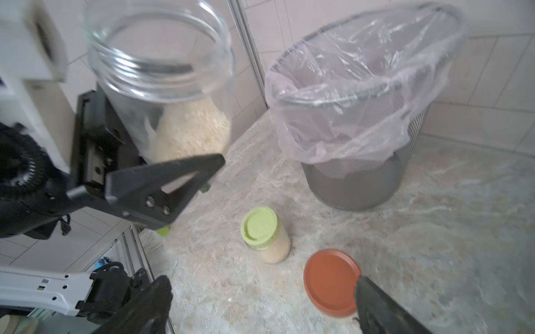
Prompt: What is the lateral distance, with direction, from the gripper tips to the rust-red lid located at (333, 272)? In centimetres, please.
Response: 10.7 right

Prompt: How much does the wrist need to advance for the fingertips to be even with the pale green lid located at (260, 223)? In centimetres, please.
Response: 23.7

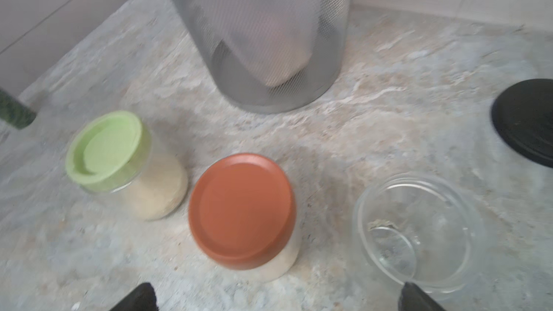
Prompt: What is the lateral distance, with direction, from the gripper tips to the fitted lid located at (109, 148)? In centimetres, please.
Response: 16.5 left

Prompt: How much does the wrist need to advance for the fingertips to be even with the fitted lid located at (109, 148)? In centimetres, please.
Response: 15.9

